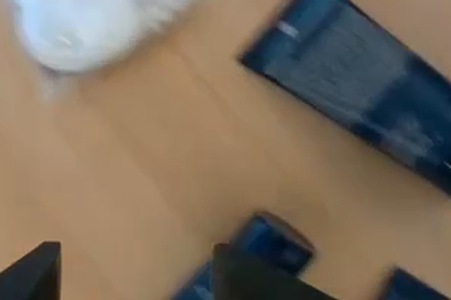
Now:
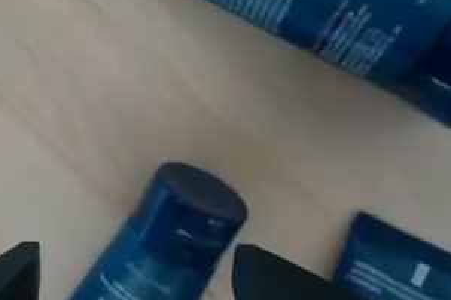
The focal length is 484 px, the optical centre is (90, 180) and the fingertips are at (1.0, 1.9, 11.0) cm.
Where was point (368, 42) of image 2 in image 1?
[415, 143]
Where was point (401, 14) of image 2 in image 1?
[439, 127]
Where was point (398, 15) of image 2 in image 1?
[437, 128]
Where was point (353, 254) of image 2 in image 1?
[390, 297]
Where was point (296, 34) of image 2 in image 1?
[363, 132]
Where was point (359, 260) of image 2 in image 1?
out of view
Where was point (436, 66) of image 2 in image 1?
out of view
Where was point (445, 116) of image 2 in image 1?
out of view
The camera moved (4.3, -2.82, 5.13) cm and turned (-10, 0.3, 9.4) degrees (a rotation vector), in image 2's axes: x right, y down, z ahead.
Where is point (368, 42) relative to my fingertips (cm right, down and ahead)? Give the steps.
Same point in image 1: (415, 143)
Lens distortion: small
With the camera's turn undone = (415, 143) rotated by (10, -0.3, -9.4) degrees = (406, 1)
Disparity in y = 1 - 42 = -41 px
Pixels from centre = 1 - 180 = -179 px
Depth = (focal length · move down - pixels from centre · move ahead) / disparity = (484 · (-2.82) - (-179) · 5.13) / (-41) = (-1364.88 - (-918.27)) / (-41) = -446.61 / (-41) = 10.9 cm
Right of the camera = (x - centre x) · depth / focal length = (368 - 90) · 10.9 / 484 = 6.3 cm
Down from the camera = (y - centre y) · depth / focal length = (42 - 180) · 10.9 / 484 = -3.1 cm
Offset = (right, down, depth) - fingertips = (6.3, -3.1, 10.9) - (1.0, 1.9, 11.0) = (5.3, -5.0, -0.1) cm
Would closing now pinch that exact spot? no
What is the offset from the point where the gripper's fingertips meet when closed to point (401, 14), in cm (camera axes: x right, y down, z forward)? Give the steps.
Same point in image 1: (439, 127)
Lens distortion: small
With the camera's turn undone = (439, 127) rotated by (10, -0.3, -9.4) degrees = (430, -20)
Disparity in y = -20 - 14 = -34 px
Pixels from centre = -20 - 180 = -200 px
Depth = (focal length · move down - pixels from centre · move ahead) / disparity = (484 · (-2.82) - (-200) · 5.13) / (-34) = (-1364.88 - (-1026)) / (-34) = -338.88 / (-34) = 10.0 cm
Right of the camera = (x - centre x) · depth / focal length = (401 - 90) · 10.0 / 484 = 6.4 cm
Down from the camera = (y - centre y) · depth / focal length = (14 - 180) · 10.0 / 484 = -3.4 cm
Offset = (right, down, depth) - fingertips = (6.4, -3.4, 10.0) - (1.0, 1.9, 11.0) = (5.4, -5.3, -1.0) cm
Would closing now pinch that exact spot? no
